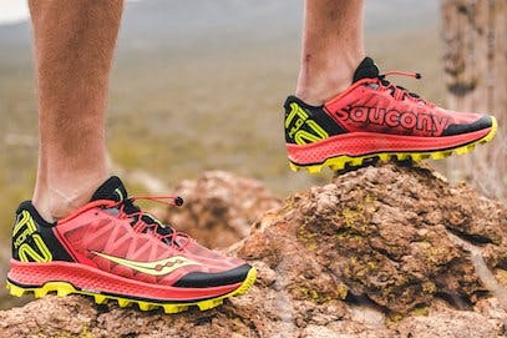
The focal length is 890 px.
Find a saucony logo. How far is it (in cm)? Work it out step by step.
Location: (396, 119)
Edges: (338, 111), (449, 125)
Size in the image = √((449 - 338)² + (125 - 111)²) = 112 px
True size ≈ 15.3 cm
Distance = focal length · true size / size in the image = 890 · 15.3 / 112 = 121.6 cm
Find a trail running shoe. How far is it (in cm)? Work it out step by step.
Location: (120, 257)
Edges: (15, 240), (254, 280)
Size in the image = √((254 - 15)² + (280 - 240)²) = 242 px
True size ≈ 28.5 cm
Distance = focal length · true size / size in the image = 890 · 28.5 / 242 = 104.8 cm
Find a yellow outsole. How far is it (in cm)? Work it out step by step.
Location: (126, 302)
Edges: (9, 292), (241, 294)
Size in the image = √((241 - 9)² + (294 - 292)²) = 232 px
True size ≈ 28.0 cm
Distance = focal length · true size / size in the image = 890 · 28.0 / 232 = 107.4 cm
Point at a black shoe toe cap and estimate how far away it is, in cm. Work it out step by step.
Location: (216, 278)
Edges: (173, 284), (251, 271)
Size in the image = √((251 - 173)² + (284 - 271)²) = 79 px
True size ≈ 9.0 cm
Distance = focal length · true size / size in the image = 890 · 9.0 / 79 = 101.4 cm
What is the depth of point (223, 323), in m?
1.091
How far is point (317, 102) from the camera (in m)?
1.235
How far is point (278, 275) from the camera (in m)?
1.170
